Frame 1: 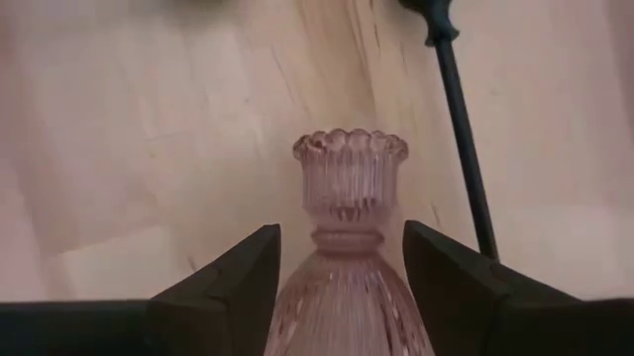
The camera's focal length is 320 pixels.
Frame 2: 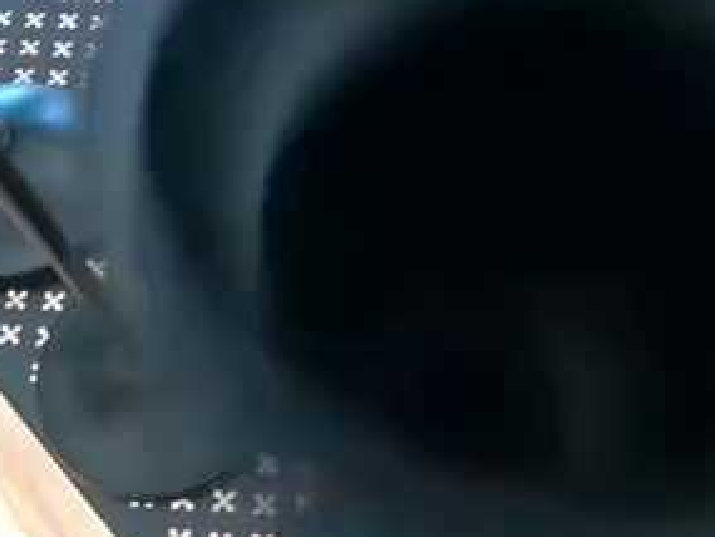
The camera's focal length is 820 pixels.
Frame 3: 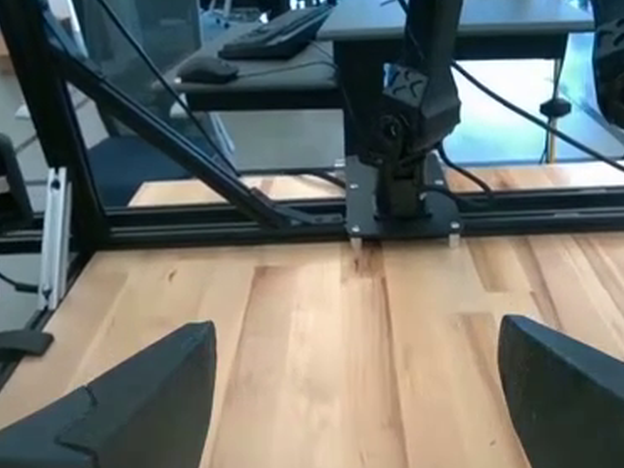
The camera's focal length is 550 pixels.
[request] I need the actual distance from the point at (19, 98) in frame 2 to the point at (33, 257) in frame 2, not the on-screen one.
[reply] 0.054 m
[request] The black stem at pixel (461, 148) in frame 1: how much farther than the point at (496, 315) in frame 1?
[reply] 0.066 m
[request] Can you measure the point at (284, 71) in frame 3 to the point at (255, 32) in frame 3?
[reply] 0.206 m
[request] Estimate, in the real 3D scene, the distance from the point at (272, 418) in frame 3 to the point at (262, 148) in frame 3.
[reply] 2.354 m
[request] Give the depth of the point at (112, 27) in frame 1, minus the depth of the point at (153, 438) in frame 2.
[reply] -0.105 m
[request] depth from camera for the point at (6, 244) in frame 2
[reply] 0.244 m
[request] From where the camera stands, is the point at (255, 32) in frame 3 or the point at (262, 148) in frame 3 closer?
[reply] the point at (255, 32) in frame 3
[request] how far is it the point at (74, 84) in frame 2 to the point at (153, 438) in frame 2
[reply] 0.122 m
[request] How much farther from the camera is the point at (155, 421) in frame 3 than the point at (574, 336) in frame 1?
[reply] 0.025 m
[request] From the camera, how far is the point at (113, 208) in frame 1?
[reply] 0.121 m
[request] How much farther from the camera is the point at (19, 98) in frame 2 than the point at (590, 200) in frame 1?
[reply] 0.117 m
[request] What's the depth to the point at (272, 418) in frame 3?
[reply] 0.407 m
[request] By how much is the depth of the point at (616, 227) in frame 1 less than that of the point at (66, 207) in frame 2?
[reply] 0.108 m
